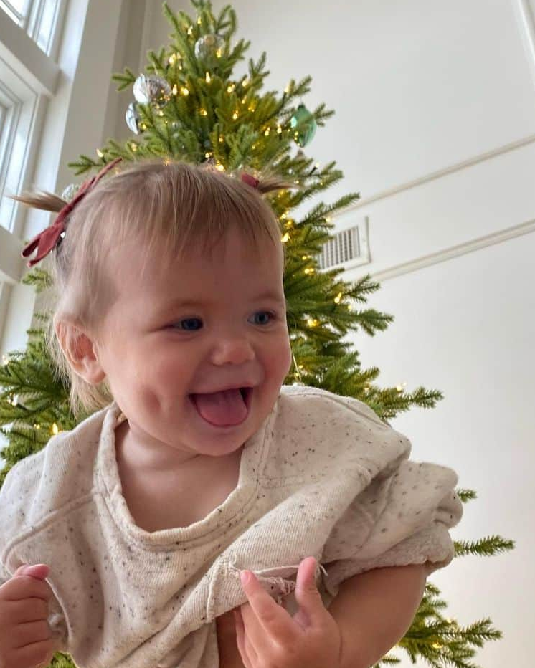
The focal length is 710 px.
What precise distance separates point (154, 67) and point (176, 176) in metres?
1.78

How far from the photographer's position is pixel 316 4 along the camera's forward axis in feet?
13.1

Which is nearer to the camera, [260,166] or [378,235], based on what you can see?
[260,166]

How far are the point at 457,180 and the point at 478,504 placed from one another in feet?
4.49

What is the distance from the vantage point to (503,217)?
285cm

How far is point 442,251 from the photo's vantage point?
2.90 meters

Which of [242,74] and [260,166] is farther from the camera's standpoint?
[242,74]

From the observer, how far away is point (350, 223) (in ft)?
10.6

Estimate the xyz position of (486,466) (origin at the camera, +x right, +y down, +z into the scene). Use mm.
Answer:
(744, 455, 2446)

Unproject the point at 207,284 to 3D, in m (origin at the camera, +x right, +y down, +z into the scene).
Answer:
(-0.05, -0.04, 0.60)

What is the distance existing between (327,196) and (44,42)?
66.2 inches

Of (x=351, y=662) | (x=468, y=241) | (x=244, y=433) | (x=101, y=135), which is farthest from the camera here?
(x=101, y=135)

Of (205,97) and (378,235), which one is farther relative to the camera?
(378,235)

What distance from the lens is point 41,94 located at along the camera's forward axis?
3.41m

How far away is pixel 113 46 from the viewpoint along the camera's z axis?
12.6 ft

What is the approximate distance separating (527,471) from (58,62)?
290 centimetres

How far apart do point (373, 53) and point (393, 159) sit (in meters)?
0.69

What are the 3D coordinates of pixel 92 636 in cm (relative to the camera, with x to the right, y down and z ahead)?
(-16, 27, 61)

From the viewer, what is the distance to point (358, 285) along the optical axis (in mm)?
1880

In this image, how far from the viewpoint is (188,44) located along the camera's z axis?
2223 mm

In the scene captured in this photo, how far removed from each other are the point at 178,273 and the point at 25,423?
1063 millimetres

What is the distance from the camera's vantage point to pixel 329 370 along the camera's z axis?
1.41 m

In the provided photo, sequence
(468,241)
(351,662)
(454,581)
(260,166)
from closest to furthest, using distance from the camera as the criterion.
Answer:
(351,662)
(260,166)
(454,581)
(468,241)
